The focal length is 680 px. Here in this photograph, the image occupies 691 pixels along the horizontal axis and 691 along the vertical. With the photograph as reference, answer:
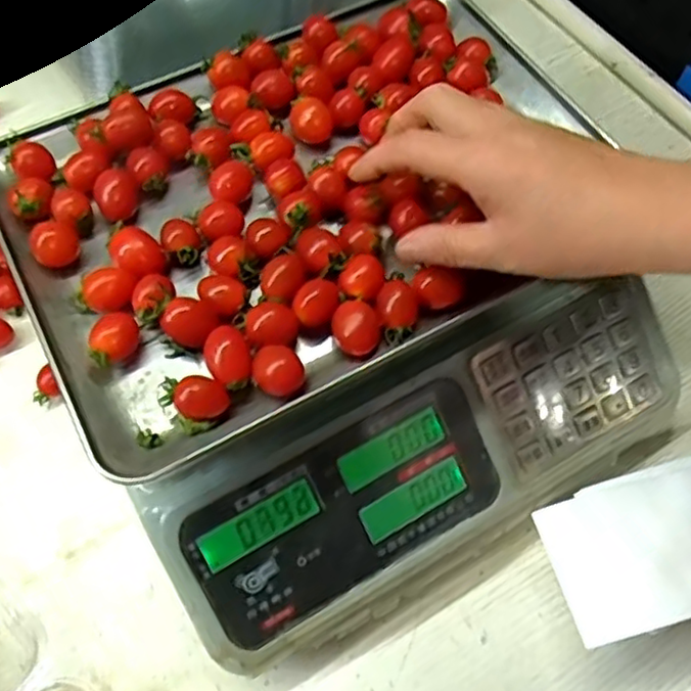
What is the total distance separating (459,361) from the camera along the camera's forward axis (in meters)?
0.392

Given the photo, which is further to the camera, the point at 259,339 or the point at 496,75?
the point at 496,75

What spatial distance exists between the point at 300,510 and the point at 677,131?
469 millimetres

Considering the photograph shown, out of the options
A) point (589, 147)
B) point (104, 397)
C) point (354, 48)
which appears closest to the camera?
point (589, 147)

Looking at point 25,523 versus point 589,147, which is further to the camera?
point 25,523

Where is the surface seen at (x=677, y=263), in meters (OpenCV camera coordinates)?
(0.141, -0.035, 0.289)

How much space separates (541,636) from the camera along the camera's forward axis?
1.335ft

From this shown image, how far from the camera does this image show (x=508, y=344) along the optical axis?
1.311ft

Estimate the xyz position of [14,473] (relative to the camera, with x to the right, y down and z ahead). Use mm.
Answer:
(-222, 86, 451)

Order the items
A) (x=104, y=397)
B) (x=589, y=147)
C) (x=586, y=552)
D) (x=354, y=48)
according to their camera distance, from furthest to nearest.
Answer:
1. (x=354, y=48)
2. (x=586, y=552)
3. (x=104, y=397)
4. (x=589, y=147)

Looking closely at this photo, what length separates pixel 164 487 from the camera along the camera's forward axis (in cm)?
34.9

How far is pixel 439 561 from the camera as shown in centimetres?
40.3

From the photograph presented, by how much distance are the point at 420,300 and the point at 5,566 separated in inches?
12.15

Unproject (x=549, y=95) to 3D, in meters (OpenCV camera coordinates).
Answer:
(0.128, -0.157, 0.425)

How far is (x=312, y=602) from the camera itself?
37.5 centimetres

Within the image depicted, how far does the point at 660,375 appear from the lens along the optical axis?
444mm

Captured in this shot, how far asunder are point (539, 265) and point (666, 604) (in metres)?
0.195

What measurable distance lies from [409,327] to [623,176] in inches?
4.74

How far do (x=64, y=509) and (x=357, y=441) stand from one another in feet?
0.690

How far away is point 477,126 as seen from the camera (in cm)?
31.6

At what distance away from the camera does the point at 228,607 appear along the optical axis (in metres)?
0.361

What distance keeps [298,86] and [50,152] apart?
15.7 cm

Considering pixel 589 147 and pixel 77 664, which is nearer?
pixel 589 147
